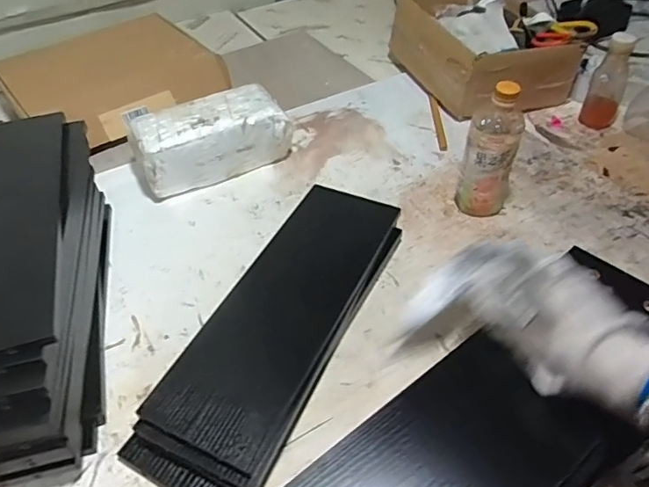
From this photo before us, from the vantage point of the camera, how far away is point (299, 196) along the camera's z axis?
82.3 centimetres

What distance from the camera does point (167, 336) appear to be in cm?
64.3

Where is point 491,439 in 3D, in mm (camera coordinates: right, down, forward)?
(176, 206, 539)

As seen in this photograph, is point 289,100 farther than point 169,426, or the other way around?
point 289,100

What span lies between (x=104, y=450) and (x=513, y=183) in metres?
0.69

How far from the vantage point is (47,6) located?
3.897 ft

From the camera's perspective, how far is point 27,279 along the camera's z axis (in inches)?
20.39

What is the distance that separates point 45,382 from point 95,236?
0.29 meters

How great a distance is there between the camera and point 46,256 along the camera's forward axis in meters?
0.53

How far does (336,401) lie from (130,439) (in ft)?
0.73

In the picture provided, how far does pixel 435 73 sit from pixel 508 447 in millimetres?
700

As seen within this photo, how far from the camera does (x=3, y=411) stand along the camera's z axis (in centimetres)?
44.7

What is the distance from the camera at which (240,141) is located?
2.690ft

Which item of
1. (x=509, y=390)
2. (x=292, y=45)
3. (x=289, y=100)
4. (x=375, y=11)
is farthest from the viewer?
(x=375, y=11)

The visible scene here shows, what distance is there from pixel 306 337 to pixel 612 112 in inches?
28.18

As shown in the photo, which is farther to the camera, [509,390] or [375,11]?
[375,11]

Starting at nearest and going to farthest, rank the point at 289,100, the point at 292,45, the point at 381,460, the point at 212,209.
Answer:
the point at 381,460, the point at 212,209, the point at 289,100, the point at 292,45

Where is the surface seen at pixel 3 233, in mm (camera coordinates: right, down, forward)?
(-350, -11, 552)

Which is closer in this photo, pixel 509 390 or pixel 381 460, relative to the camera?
pixel 381 460

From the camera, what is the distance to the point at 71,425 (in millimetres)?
495

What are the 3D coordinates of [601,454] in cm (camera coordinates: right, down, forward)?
(22.7, 17.2, 41.9)

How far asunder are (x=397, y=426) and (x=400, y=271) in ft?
0.95

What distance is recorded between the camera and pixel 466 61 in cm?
88.7
